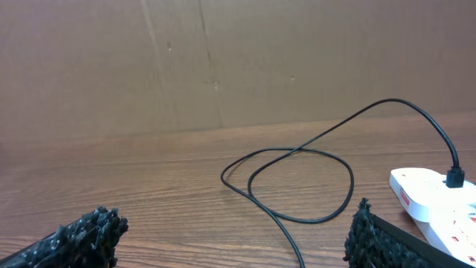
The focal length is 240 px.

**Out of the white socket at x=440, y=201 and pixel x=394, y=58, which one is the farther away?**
Pixel x=394, y=58.

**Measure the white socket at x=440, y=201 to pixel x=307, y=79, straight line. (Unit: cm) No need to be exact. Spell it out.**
Thirty-eight centimetres.

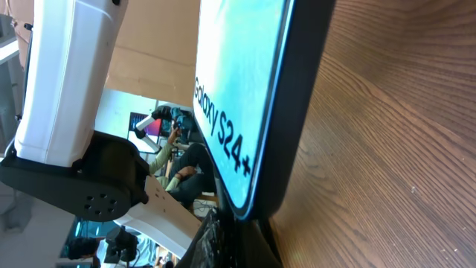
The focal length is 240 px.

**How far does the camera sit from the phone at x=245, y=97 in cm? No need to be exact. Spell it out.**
Five centimetres.

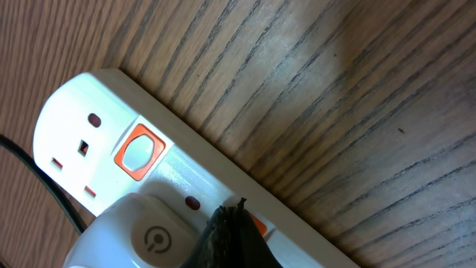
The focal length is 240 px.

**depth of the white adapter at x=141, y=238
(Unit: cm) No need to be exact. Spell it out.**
Eight centimetres.

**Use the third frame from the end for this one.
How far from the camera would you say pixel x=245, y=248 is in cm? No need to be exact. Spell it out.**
Thirty centimetres.

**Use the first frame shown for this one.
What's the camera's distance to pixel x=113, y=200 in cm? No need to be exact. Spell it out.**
Forty-four centimetres.

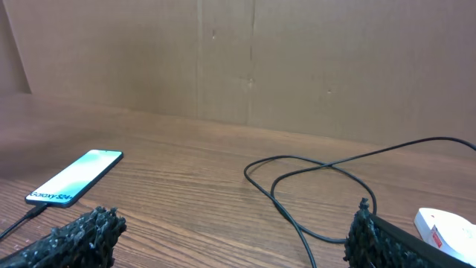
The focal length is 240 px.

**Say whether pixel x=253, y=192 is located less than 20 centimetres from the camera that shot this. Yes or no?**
No.

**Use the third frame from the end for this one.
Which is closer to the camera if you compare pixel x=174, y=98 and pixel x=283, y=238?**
Pixel x=283, y=238.

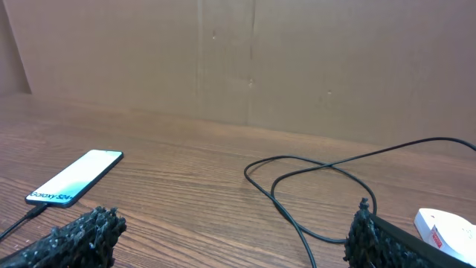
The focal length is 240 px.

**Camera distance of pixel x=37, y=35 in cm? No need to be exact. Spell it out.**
Seventy-eight centimetres.

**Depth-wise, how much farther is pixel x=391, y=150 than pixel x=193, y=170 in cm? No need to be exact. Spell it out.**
Ten centimetres.

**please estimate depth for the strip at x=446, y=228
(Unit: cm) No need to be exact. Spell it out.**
Thirty-one centimetres.

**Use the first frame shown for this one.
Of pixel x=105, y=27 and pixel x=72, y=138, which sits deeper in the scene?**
Pixel x=72, y=138.

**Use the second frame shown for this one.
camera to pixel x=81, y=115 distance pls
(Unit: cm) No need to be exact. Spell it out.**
Twenty-three centimetres.

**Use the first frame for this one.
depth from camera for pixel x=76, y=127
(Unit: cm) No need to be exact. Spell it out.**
Seventy-five centimetres.

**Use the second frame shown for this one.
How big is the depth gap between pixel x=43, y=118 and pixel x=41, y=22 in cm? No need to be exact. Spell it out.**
Three centimetres.

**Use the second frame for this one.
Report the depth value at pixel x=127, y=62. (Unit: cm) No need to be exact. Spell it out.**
Seventy-five centimetres.

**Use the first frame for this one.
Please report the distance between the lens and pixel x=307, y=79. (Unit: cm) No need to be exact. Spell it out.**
Fifty-seven centimetres.

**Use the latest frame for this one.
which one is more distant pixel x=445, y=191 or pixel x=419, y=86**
Pixel x=419, y=86.

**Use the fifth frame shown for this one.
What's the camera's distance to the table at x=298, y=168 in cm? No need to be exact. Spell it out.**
Forty-eight centimetres.

